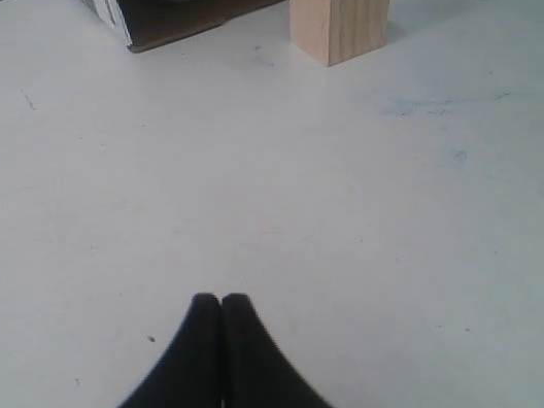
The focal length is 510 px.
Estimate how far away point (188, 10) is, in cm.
55.1
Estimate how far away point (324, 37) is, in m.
0.435
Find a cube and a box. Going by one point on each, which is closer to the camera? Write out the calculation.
Cube: at (339, 7), depth ≈ 41.5 cm
Box: at (154, 9), depth ≈ 56.3 cm
Comparison: 41.5 < 56.3
Answer: cube
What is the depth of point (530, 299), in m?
0.257
